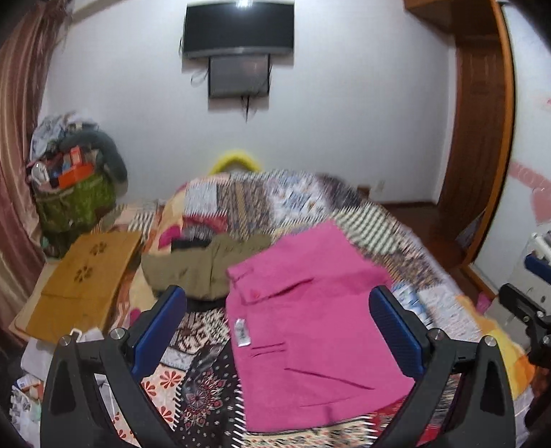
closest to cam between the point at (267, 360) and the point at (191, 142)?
point at (267, 360)
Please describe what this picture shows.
The picture shows a bedroom in which a pink garment and an olive-coloured cloth item lie on a bed with a patterned cover, with dark gripper fingers visible in the foreground.
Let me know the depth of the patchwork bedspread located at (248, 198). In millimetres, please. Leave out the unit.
789
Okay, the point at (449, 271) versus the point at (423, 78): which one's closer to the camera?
point at (449, 271)
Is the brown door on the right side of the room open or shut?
The door is open.
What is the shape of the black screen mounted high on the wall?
The screen is rectangular.
